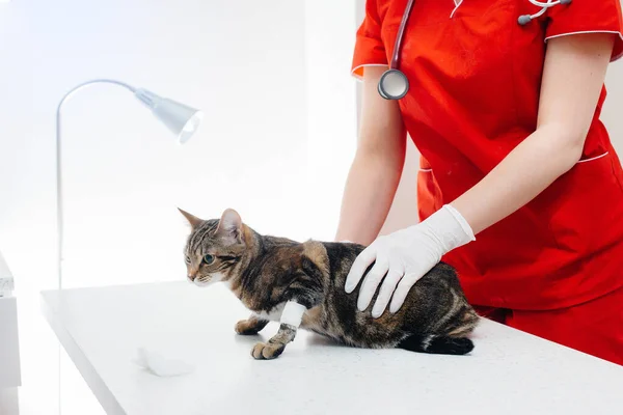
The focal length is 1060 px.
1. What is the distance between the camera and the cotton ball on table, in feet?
4.3 feet
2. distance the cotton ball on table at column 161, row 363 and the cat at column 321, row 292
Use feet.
0.8 feet
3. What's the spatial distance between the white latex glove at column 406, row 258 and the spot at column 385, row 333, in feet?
0.4 feet
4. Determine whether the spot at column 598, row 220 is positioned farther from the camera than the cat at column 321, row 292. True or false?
True
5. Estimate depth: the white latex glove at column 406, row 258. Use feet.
4.9 feet
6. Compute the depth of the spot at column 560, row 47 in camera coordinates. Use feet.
5.2 feet
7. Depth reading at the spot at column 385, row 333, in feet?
4.7 feet
